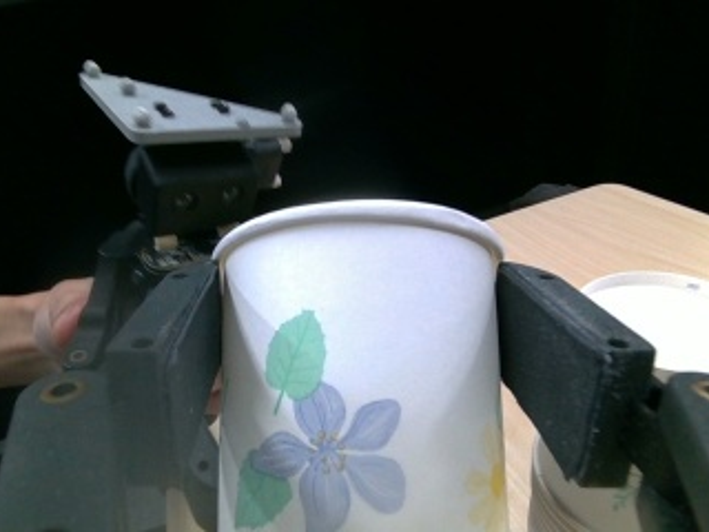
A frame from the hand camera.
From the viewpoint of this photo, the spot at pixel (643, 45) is 115.9 centimetres away.
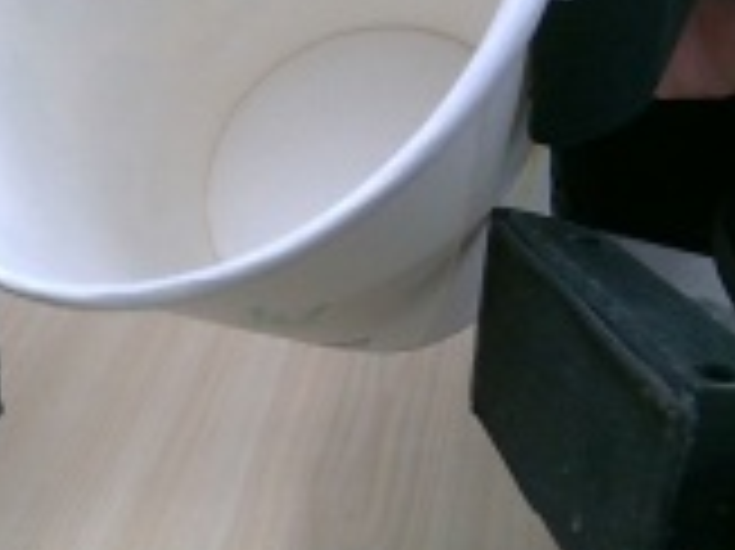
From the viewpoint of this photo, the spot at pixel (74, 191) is 13.5 centimetres away.
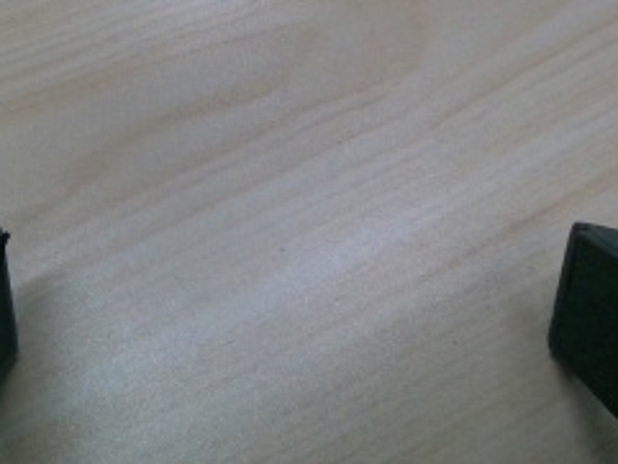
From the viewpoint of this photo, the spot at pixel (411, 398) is 11.4 centimetres away.
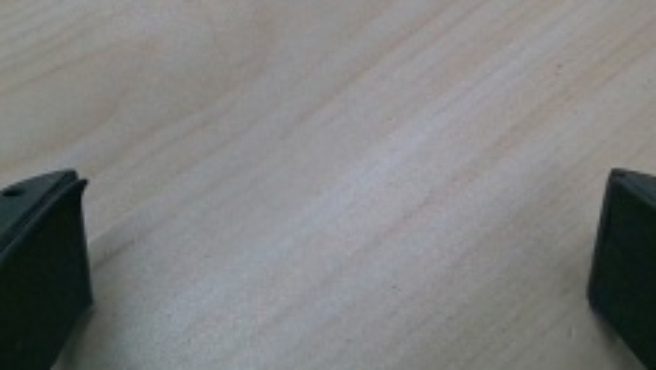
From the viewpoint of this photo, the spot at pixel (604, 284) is 9.9 centimetres away.
